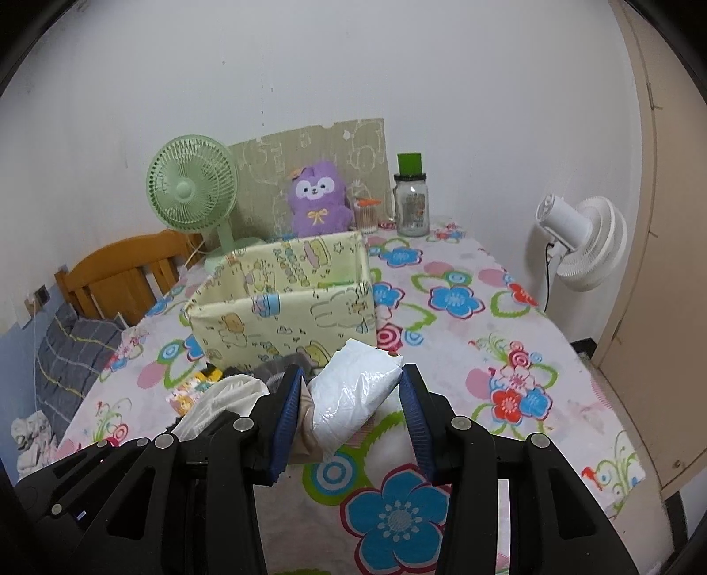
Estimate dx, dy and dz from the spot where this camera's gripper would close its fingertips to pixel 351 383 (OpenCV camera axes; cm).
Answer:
(-0.1, -0.2, -1.7)

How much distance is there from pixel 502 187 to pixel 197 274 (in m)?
0.85

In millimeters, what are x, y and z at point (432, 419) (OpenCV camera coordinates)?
(26, 37, 80)

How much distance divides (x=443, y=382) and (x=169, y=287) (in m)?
0.88

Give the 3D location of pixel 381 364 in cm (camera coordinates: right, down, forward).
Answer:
(1.3, 2.6, 11.5)

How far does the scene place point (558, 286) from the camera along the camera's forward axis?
0.82 m

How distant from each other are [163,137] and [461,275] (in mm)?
849

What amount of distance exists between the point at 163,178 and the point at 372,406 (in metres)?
0.57

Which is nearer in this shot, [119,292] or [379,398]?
[379,398]

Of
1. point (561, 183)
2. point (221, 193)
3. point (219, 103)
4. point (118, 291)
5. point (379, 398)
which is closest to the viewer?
point (379, 398)

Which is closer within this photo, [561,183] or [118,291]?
[561,183]

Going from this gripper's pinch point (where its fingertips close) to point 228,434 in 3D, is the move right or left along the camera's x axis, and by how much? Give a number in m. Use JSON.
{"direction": "left", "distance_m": 0.038}

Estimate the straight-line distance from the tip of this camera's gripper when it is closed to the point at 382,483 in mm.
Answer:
115

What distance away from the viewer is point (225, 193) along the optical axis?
18.41 inches

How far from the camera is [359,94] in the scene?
0.52 meters

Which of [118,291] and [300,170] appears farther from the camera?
[118,291]

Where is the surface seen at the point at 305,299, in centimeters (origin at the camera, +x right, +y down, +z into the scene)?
(-4.0, -0.3, 23.7)

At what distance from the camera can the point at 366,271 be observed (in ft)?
0.84

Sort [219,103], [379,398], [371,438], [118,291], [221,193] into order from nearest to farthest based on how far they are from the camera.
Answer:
[379,398]
[371,438]
[221,193]
[219,103]
[118,291]

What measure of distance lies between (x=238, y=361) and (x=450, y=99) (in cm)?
73.8

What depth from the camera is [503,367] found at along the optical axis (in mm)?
250

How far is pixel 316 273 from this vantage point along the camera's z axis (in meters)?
0.38

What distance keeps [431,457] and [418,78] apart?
754 mm

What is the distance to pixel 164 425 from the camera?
0.23 m

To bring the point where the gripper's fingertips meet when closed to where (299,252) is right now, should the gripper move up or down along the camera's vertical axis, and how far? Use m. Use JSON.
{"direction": "up", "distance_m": 0.106}

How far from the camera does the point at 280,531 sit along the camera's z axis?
145 mm

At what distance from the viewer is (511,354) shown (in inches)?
10.36
